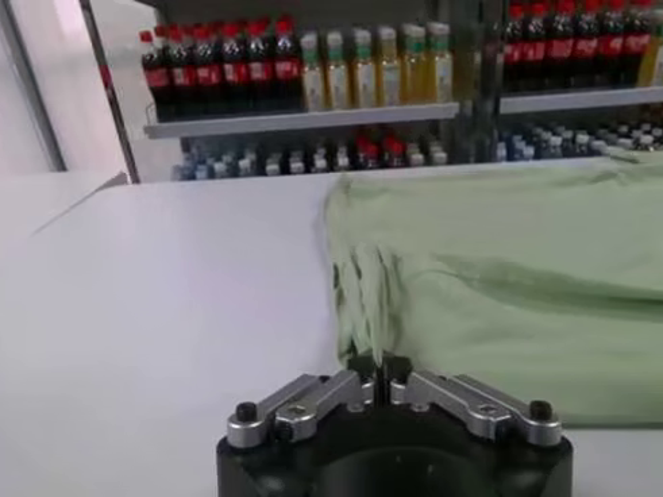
Depth comparison between the spot at <176, 69> and the spot at <257, 286>: which is farther?
spot at <176, 69>

From the camera's point of view, which is nearer: the spot at <254, 79> or the spot at <81, 182>?
spot at <81, 182>

Answer this for the image: the spot at <363, 157> closer to the camera than the spot at <74, 347>? Reply YES or NO.
NO.

distance from camera to the spot at <80, 292>? I need it in inches.
13.0

